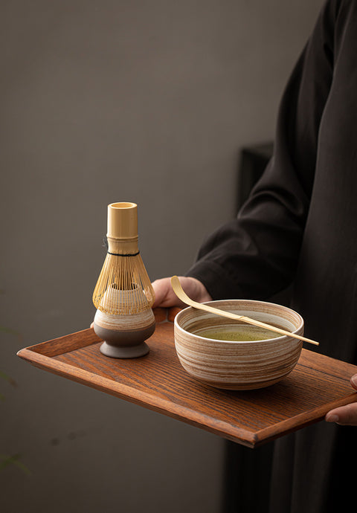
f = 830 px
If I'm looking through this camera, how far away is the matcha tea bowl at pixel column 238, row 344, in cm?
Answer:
approximately 73 cm
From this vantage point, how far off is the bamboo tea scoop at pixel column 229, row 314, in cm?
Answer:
approximately 81 cm
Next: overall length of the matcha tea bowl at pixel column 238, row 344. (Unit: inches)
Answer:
approximately 4 in
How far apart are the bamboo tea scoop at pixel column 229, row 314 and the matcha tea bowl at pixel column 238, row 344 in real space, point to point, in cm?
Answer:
approximately 8 cm
